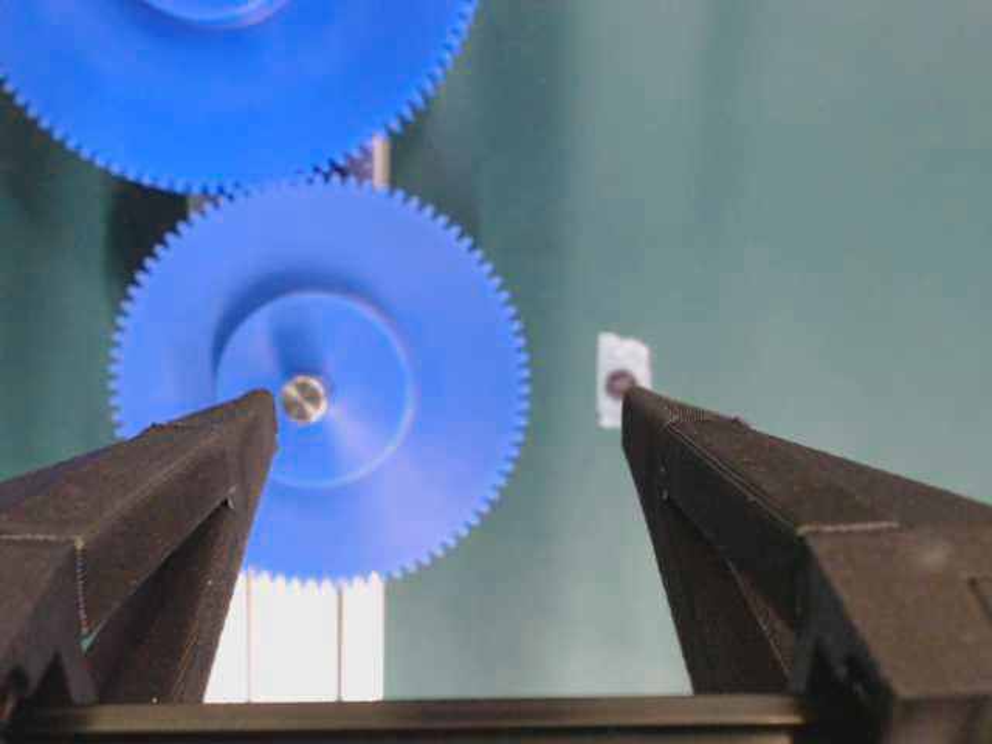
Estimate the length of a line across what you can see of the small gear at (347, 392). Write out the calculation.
True size ≈ 11.5 cm
Opposite edges: (182, 225), (475, 521)
Size in pixels = √((475 − 182)² + (521 − 225)²) = 416 px
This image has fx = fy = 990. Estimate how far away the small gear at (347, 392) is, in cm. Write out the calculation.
Distance from the camera = focal length × true size / size in pixels = 990 × 11.5 / 416 = 27.4 cm
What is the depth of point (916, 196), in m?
0.323
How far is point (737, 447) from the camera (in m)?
0.124
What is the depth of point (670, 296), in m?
0.323
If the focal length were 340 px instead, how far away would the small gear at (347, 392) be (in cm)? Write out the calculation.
Distance from the camera = focal length × true size / size in pixels = 340 × 11.5 / 416 = 9.4 cm
